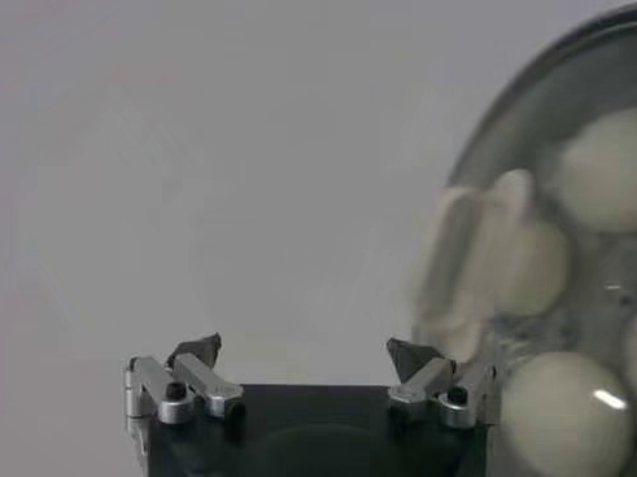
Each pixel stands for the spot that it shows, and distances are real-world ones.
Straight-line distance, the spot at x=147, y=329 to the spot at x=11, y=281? 20.0 cm
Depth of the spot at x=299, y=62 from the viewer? 52.5 cm
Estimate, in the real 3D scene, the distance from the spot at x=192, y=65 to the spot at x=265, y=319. 34.7 cm
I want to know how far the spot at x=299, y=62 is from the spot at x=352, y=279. 28.8 cm
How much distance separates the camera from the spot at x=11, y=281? 56.1 cm
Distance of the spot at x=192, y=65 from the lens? 52.3 cm
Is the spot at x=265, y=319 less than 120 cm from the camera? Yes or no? yes
